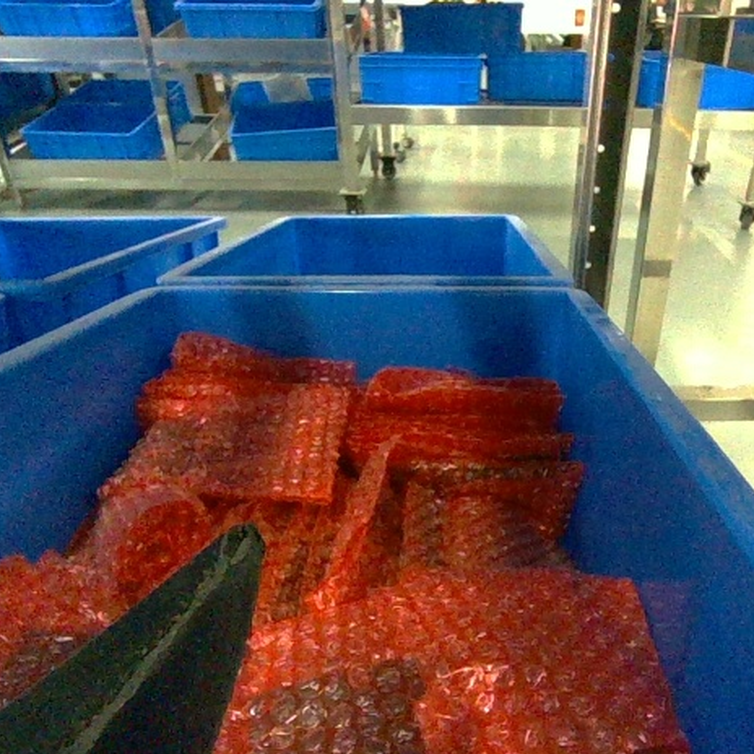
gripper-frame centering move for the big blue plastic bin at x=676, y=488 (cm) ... right 7.1 and down 8.3
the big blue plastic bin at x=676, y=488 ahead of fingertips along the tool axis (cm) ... 12.6
